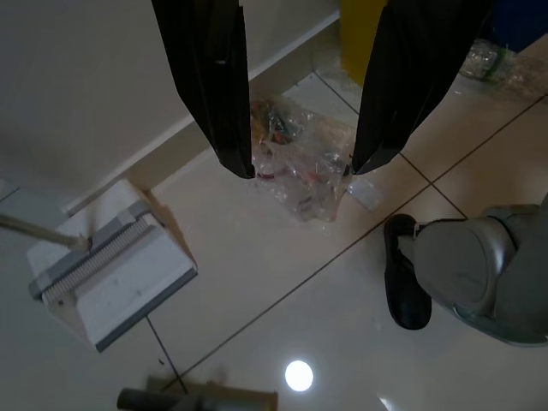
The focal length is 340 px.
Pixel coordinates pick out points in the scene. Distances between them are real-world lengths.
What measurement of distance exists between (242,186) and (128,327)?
1.120 feet

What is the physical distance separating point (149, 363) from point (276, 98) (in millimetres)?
551

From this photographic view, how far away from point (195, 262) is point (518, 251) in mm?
547

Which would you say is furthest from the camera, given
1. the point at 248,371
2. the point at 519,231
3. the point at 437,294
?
the point at 248,371

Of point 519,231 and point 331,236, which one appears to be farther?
point 331,236

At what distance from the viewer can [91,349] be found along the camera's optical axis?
0.638 metres

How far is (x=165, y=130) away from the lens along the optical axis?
25.85 inches

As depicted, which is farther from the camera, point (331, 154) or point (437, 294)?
point (331, 154)

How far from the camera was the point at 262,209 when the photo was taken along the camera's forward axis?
0.675 meters

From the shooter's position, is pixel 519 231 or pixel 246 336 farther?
pixel 246 336

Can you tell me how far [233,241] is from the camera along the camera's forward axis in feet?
2.185

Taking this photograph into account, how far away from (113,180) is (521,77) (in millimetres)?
815

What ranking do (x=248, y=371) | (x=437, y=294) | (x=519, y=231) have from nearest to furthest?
(x=519, y=231) → (x=437, y=294) → (x=248, y=371)

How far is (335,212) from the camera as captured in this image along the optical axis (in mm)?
637

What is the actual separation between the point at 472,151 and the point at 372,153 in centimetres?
66.9

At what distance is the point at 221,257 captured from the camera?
661 mm

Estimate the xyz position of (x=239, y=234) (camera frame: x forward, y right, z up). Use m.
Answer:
(0.669, -0.059, -0.039)

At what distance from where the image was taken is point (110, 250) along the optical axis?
61.4 cm

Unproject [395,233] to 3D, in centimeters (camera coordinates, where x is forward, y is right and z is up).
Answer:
(59.6, 21.8, -3.3)

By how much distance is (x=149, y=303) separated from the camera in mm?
643

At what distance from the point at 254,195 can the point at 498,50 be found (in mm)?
556

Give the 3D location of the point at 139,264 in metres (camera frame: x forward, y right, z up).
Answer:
(0.663, -0.251, -0.096)

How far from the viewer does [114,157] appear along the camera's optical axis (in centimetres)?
63.0
